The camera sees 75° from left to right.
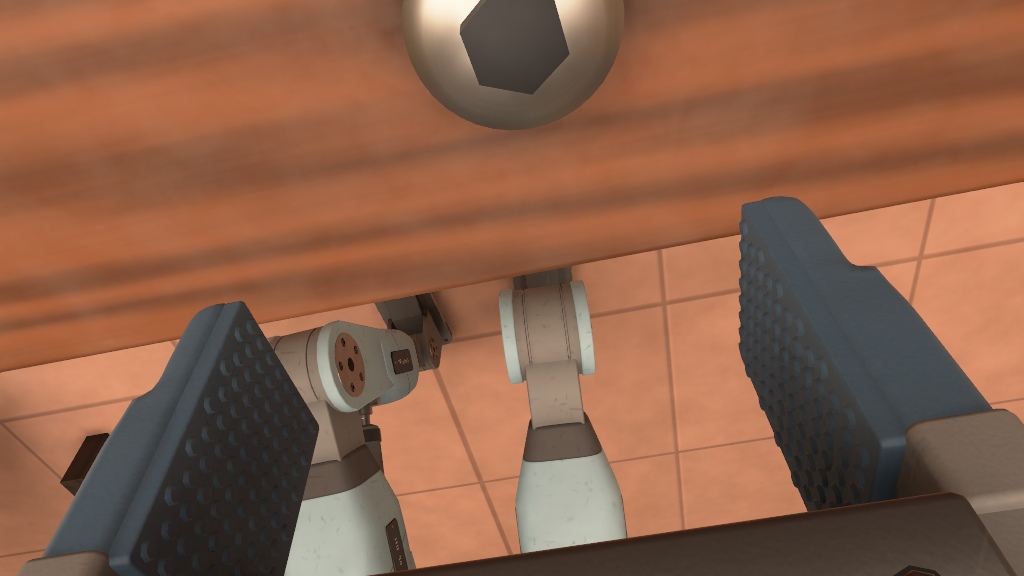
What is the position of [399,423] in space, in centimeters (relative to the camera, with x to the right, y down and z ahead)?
(-28.9, 34.9, 171.2)

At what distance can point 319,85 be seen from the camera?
0.349 metres

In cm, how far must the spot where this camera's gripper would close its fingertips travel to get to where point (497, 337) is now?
140.6

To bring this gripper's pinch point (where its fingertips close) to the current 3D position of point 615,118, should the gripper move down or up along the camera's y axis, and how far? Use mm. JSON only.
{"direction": "up", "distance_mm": 101}

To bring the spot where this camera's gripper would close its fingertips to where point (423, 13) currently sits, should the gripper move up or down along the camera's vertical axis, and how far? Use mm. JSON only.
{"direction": "up", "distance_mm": 126}

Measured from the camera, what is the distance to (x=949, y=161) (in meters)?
0.390

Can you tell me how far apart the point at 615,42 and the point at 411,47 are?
0.304 ft

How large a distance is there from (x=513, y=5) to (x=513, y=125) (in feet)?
0.211

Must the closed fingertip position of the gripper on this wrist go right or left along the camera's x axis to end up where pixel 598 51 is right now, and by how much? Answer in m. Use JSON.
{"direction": "right", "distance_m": 0.040}

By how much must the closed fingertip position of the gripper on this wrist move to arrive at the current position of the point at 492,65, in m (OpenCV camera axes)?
(-0.007, -0.104, 0.156)

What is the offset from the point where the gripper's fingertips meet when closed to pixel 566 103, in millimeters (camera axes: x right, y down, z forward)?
(27, -95, 184)

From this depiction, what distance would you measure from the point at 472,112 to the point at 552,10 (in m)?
0.063

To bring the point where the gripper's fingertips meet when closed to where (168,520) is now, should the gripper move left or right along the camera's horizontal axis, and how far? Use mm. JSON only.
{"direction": "left", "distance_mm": 46}

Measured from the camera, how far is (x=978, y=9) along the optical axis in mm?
336

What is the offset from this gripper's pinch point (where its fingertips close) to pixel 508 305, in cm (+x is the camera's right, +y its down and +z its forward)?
(-0.3, 1.5, 74.1)

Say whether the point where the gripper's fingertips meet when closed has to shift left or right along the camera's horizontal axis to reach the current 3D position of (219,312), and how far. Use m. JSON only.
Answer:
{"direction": "left", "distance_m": 0.052}

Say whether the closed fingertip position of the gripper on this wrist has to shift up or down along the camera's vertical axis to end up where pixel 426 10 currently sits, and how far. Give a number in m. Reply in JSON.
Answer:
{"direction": "up", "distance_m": 0.127}

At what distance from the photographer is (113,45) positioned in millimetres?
332

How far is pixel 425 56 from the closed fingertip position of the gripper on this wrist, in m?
0.205

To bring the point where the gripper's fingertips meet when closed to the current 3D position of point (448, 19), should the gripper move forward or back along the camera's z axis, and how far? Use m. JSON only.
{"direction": "forward", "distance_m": 0.157}
